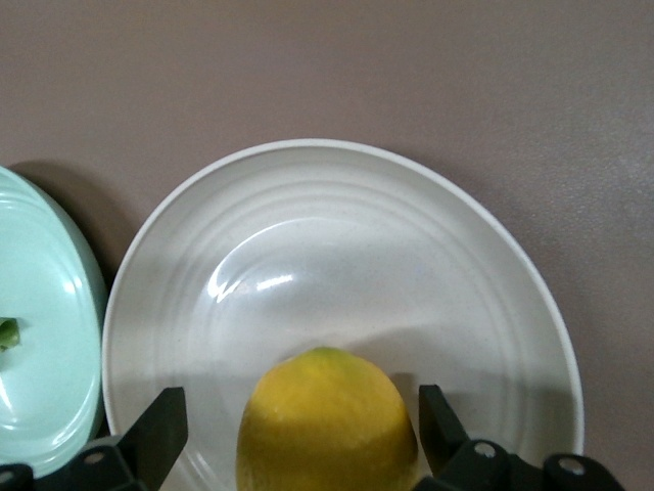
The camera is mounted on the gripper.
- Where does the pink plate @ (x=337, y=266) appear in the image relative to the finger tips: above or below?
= Above.
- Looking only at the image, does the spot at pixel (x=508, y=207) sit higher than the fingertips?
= Yes.
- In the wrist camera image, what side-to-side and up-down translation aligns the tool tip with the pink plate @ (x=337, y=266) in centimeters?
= 1.4 right / 5.2 up
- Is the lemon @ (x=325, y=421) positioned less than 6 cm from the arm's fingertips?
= Yes.
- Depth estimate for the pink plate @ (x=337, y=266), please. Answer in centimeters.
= 16.2
